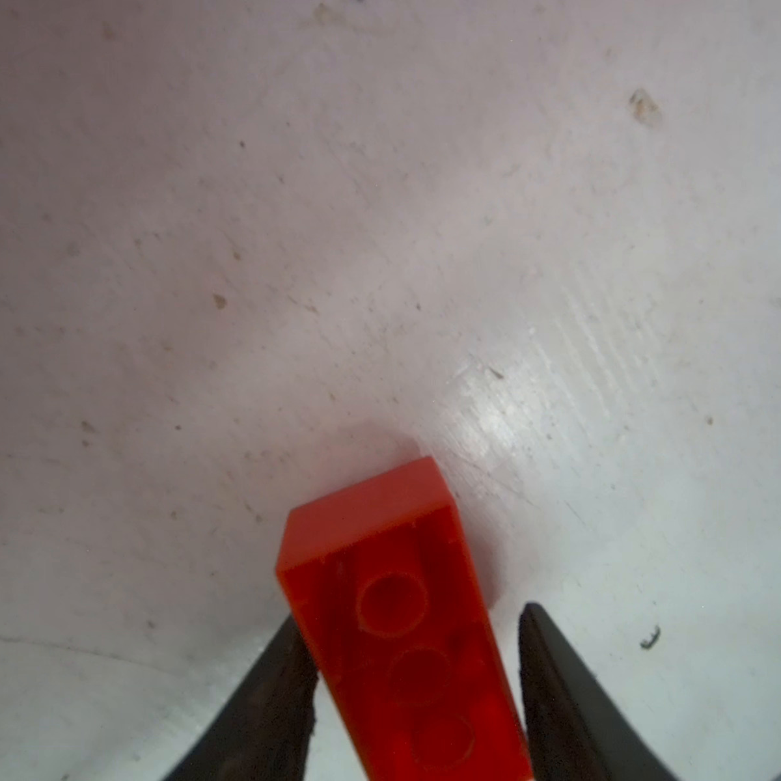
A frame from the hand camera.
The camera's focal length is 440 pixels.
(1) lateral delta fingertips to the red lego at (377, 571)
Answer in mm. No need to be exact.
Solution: 6 millimeters left
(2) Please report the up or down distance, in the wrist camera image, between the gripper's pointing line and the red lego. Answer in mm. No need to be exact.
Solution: 27 millimeters up
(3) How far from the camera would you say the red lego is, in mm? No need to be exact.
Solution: 76 millimeters
